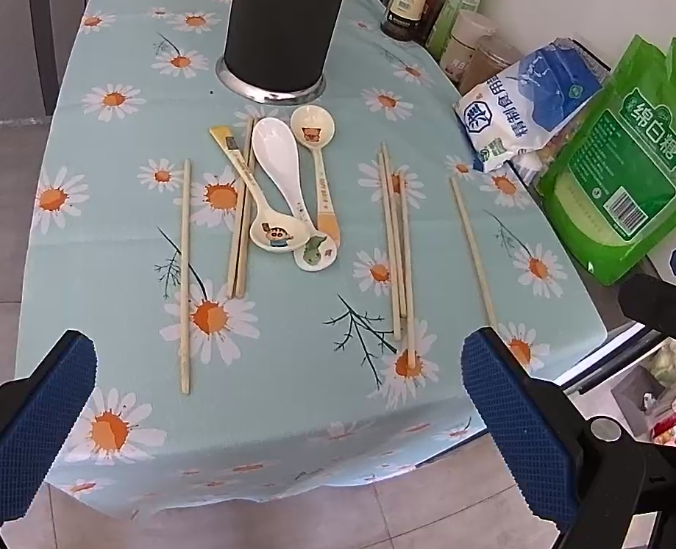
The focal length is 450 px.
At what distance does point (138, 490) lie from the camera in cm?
27.2

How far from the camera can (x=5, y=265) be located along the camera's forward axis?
110.0 cm

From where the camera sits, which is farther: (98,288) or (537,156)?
(537,156)

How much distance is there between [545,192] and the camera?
458 mm

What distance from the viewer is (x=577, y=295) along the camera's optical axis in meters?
0.390

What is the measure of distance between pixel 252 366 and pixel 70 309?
12.2 centimetres

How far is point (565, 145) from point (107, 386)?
0.467 m

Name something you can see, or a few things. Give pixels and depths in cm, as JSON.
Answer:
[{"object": "green sugar bag", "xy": [641, 158], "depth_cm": 34.5}, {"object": "black utensil holder", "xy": [283, 10], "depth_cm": 35.0}, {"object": "daisy tablecloth", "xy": [110, 231], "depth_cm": 29.4}, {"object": "white-blue salt bag", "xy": [524, 106], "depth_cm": 44.4}, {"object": "spoons", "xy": [326, 225], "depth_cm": 34.2}]

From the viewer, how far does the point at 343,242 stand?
0.348 meters

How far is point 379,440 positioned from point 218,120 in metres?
0.309

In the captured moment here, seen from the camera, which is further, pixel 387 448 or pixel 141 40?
pixel 141 40

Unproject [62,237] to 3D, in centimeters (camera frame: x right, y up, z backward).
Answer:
(-19.4, 2.1, -27.9)

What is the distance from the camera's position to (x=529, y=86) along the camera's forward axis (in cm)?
43.4

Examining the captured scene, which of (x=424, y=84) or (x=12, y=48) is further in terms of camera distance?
(x=12, y=48)

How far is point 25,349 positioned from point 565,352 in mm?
400

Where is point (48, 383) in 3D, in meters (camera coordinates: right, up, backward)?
(-0.058, -0.025, -0.078)

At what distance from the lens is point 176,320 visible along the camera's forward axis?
27.5cm

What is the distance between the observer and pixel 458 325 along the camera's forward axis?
335 mm
